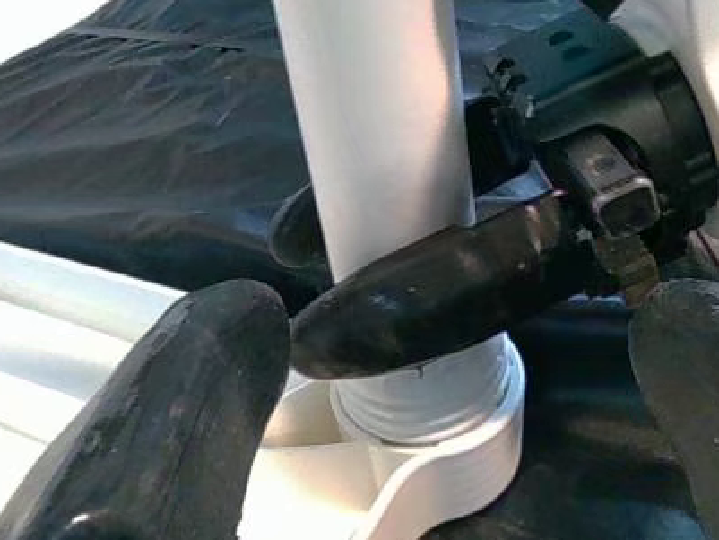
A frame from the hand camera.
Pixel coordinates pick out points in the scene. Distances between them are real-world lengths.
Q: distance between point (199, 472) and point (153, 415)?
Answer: 7 millimetres
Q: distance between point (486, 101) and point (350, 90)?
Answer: 43 millimetres
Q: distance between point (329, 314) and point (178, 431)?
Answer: 97 millimetres
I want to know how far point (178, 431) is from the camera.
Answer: 68 millimetres
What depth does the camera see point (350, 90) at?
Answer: 156 millimetres
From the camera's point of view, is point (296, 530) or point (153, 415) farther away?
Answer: point (296, 530)
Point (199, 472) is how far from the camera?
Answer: 69 millimetres
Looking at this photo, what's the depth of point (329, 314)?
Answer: 165 millimetres
